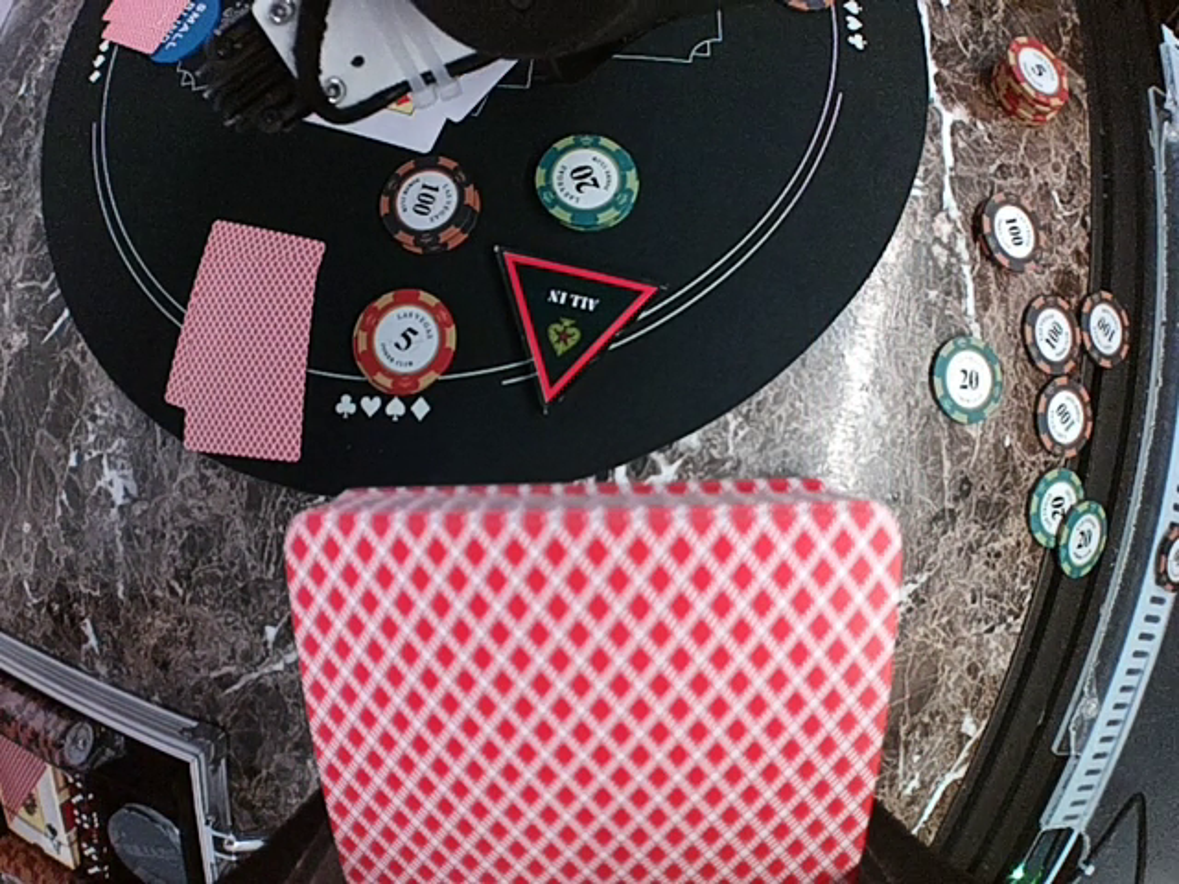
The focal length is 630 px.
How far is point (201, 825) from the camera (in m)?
0.234
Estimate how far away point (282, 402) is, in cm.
25.2
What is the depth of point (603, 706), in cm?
5.9
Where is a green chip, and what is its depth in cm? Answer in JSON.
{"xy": [586, 175], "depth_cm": 23.5}
